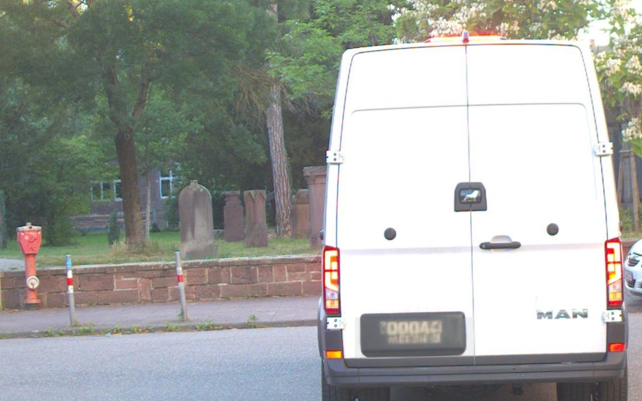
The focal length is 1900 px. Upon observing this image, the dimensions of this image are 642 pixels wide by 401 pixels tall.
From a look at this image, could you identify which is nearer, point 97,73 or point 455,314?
point 455,314

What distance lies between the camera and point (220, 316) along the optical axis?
26.5m

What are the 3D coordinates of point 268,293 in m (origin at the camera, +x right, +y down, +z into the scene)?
(-0.79, 1.38, 28.45)

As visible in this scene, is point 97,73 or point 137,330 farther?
point 97,73

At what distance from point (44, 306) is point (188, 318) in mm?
2902

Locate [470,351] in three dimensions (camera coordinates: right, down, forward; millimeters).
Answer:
(925, 934, 11738)

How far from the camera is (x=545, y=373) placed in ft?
38.1

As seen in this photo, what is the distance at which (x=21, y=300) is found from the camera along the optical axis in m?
28.6

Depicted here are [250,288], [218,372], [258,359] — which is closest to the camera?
[218,372]

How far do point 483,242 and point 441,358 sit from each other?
0.76 meters

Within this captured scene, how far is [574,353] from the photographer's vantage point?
11.7 metres

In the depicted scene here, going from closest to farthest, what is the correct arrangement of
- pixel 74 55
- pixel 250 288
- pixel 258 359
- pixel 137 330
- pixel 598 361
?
1. pixel 598 361
2. pixel 258 359
3. pixel 137 330
4. pixel 250 288
5. pixel 74 55

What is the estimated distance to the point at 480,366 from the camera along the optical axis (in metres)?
11.7

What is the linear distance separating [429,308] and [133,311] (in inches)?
652

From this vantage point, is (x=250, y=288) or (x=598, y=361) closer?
(x=598, y=361)

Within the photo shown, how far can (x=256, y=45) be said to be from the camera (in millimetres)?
43454

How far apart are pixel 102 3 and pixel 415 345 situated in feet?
139

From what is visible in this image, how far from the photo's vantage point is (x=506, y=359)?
11.7 meters

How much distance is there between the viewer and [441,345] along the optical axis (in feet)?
38.4

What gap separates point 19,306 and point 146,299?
6.22 ft

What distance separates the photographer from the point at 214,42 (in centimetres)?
4477

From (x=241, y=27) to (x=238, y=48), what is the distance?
19.3 inches

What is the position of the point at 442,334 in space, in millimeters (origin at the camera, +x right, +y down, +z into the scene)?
(752, 825, 11758)
